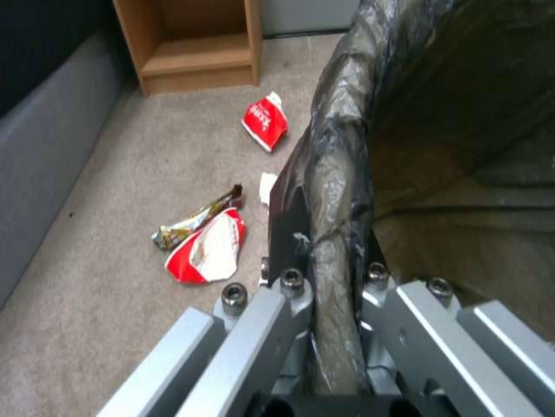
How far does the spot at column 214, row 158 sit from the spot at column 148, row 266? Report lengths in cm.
It comes to 27 centimeters.

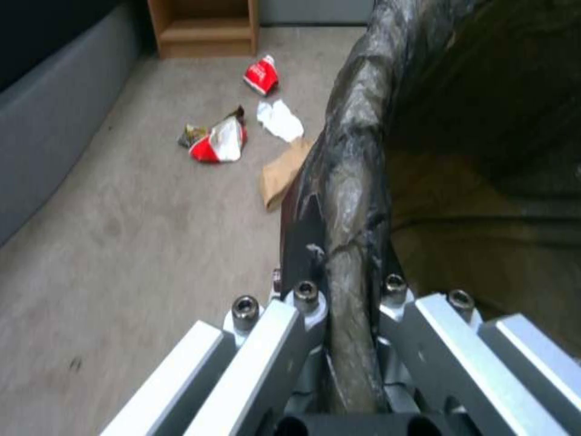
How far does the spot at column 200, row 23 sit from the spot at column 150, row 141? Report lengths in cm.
It comes to 62 centimeters.

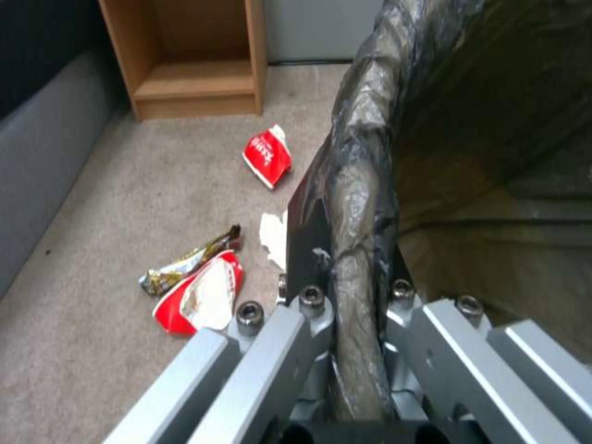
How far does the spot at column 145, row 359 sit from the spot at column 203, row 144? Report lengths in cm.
It comes to 50 centimeters.

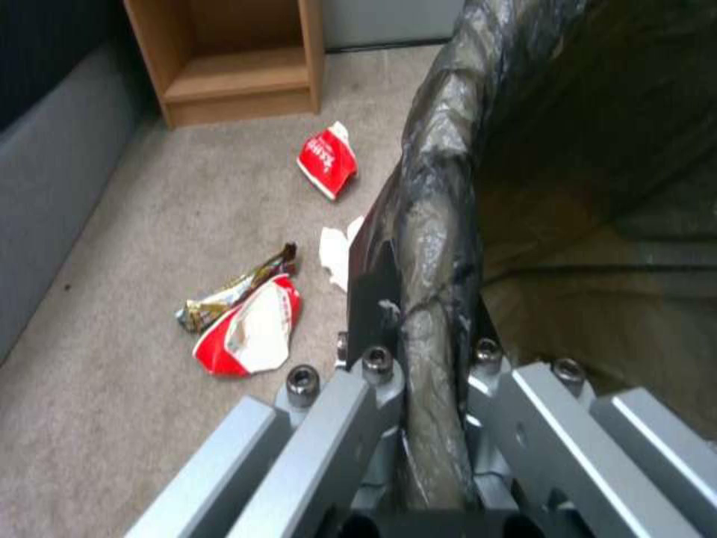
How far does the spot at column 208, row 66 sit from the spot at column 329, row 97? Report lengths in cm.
It comes to 34 centimeters.

